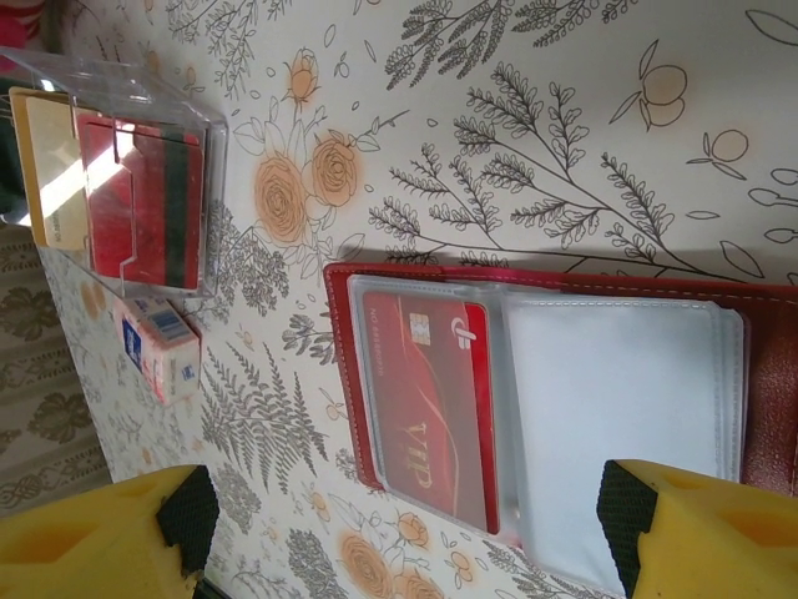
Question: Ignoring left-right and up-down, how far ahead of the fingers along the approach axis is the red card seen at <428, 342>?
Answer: 7.7 cm.

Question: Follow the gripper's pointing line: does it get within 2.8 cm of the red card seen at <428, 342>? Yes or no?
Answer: Yes.

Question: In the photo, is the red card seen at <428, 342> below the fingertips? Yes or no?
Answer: No.

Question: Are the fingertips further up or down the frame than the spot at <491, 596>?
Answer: Up.

